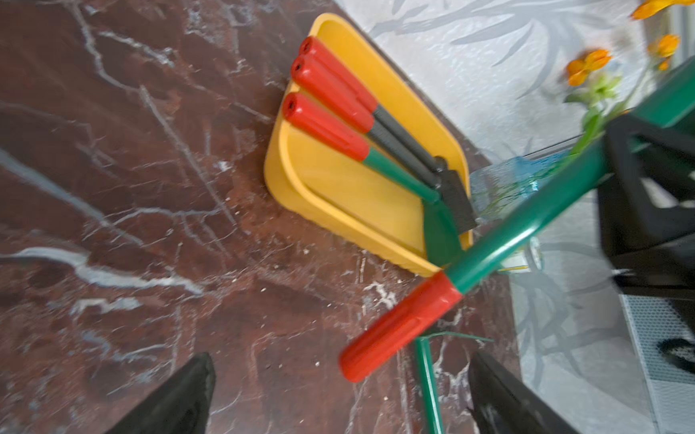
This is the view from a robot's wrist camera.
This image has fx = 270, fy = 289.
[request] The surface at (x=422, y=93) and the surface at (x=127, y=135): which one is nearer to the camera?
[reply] The surface at (x=127, y=135)
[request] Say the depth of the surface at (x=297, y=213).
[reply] 316 millimeters
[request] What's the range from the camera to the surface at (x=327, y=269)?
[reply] 328 millimeters
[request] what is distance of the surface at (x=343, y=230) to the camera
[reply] 302 millimeters
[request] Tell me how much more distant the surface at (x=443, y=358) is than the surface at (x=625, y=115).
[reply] 271 millimeters
